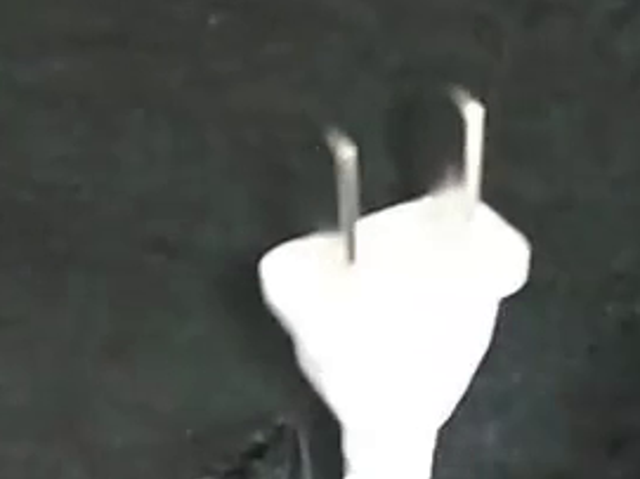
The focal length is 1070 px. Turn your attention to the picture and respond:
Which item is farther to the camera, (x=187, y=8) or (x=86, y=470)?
(x=86, y=470)

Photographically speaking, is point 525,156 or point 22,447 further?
point 22,447

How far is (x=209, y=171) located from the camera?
0.361 ft

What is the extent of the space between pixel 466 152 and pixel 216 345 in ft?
0.12

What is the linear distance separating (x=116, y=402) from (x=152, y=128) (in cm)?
3.4

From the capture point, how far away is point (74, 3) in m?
0.10

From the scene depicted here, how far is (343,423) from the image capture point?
0.11 metres

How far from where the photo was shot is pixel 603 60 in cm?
10.1

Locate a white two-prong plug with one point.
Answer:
(395, 324)

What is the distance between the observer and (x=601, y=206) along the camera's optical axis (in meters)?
0.11

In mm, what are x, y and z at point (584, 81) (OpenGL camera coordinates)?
(25, 15, -102)

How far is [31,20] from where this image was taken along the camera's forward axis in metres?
0.11

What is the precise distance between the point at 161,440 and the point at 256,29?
50 millimetres

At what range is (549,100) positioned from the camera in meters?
0.10

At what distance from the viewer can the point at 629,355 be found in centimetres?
11.4

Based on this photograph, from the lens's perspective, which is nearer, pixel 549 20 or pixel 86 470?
pixel 549 20

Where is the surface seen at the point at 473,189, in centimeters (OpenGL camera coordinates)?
(1.5, 0.5, -10.5)

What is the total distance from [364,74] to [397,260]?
1.9 centimetres
